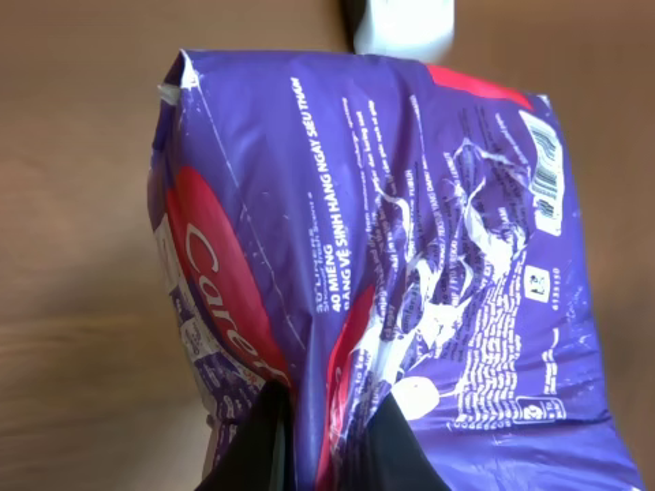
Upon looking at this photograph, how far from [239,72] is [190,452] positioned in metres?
0.333

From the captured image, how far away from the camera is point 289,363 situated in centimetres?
7.9

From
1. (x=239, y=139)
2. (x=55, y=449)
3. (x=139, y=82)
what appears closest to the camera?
(x=239, y=139)

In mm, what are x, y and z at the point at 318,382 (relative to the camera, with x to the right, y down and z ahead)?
(-2, 23, 75)

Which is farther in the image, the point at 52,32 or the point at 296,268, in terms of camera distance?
the point at 52,32

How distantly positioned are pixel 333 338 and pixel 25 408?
1.081 ft

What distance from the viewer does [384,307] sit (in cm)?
8.1

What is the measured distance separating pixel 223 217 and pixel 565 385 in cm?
9.9

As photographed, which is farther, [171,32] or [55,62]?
[171,32]

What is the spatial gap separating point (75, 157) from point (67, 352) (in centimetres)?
15.1

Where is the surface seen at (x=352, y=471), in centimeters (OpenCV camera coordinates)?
(0.4, 3.2, 6.3)

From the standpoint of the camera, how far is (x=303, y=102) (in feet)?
0.268

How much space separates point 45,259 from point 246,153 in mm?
318

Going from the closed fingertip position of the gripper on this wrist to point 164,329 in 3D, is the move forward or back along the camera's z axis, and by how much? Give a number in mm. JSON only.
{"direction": "forward", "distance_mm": 250}

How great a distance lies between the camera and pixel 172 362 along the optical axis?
1.126 feet

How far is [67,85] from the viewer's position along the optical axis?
1.144 ft

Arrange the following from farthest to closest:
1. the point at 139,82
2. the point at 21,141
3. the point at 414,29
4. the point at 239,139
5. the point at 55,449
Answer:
1. the point at 414,29
2. the point at 139,82
3. the point at 21,141
4. the point at 55,449
5. the point at 239,139

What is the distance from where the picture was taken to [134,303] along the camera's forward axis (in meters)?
0.340

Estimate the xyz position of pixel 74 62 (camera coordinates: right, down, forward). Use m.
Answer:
(-0.207, -0.150, 0.353)

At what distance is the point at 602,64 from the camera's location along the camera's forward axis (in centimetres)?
56.4

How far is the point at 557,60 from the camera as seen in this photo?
0.538m

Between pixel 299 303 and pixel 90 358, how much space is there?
31.0 cm

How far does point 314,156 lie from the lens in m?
0.079

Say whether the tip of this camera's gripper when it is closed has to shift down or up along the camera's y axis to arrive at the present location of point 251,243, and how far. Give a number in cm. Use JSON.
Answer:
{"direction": "up", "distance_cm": 3.4}

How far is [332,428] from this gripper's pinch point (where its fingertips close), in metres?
0.024

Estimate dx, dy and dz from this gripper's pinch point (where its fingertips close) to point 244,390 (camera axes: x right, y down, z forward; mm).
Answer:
(-15, -1, 6)

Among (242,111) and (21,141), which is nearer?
(242,111)
